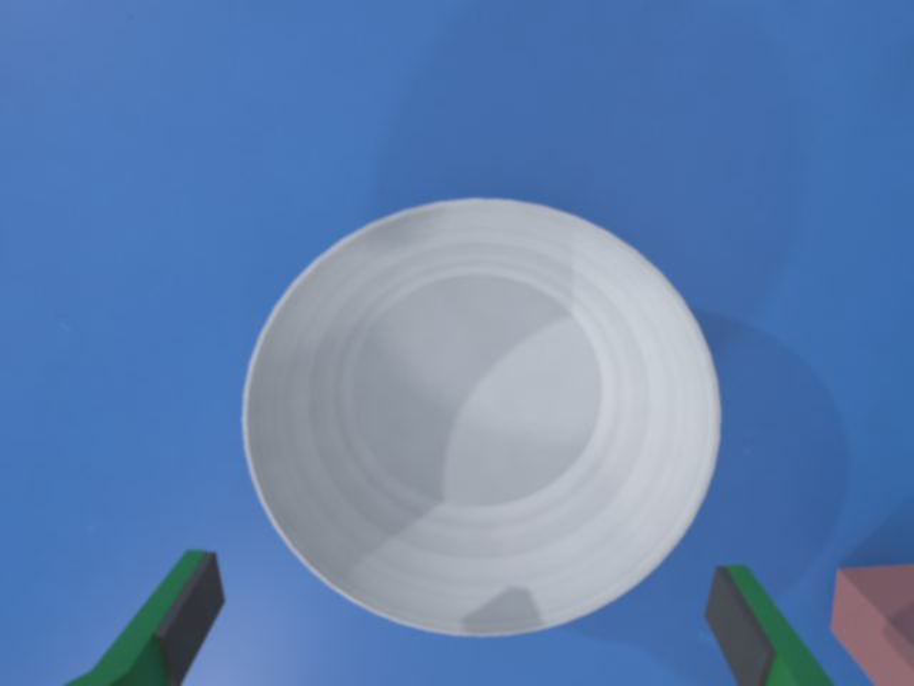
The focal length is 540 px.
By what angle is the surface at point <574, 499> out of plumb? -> approx. 39°
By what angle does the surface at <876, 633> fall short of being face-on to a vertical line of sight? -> approx. 90°
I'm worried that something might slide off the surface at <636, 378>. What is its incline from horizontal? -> approx. 52°
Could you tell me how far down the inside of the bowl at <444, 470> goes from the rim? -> approx. 3cm
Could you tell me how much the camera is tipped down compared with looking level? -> approx. 74°
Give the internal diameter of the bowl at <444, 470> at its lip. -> approx. 11cm
